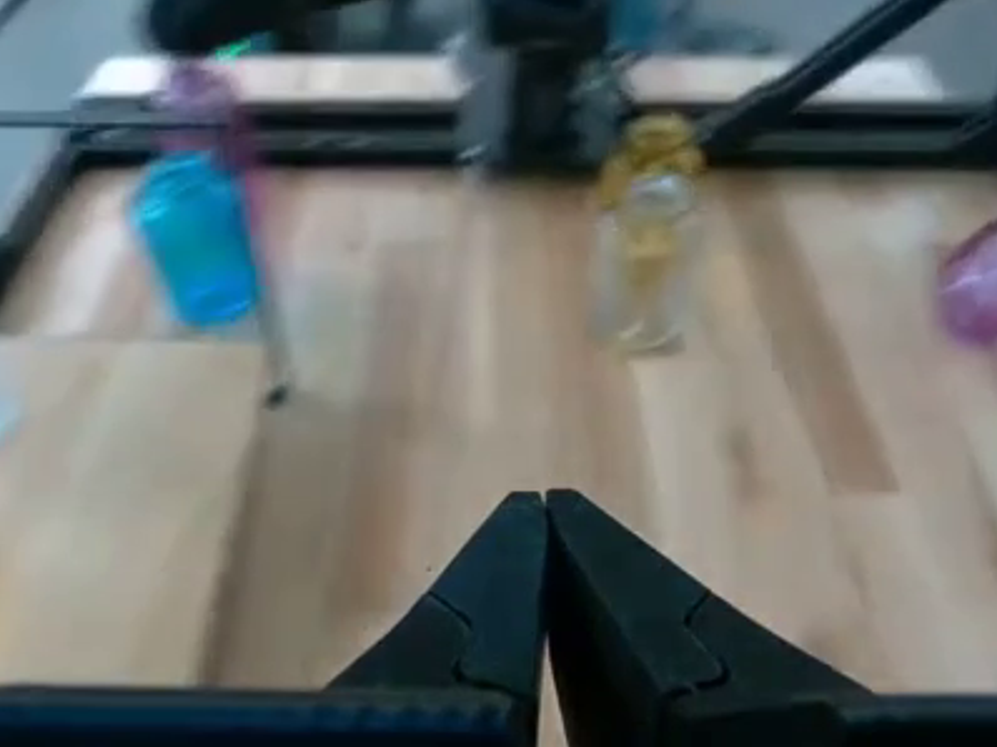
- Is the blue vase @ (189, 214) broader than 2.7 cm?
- yes
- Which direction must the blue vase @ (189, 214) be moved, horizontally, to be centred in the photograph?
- right
